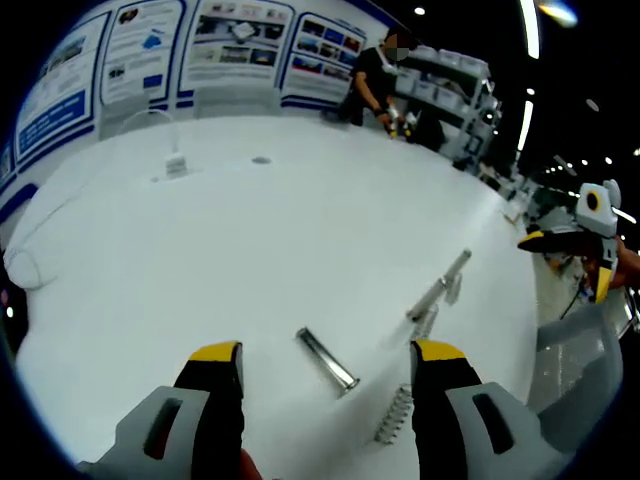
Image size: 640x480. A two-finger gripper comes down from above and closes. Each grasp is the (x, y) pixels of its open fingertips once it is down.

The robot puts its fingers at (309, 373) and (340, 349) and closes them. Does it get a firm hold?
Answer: Yes

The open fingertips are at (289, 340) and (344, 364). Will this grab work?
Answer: No

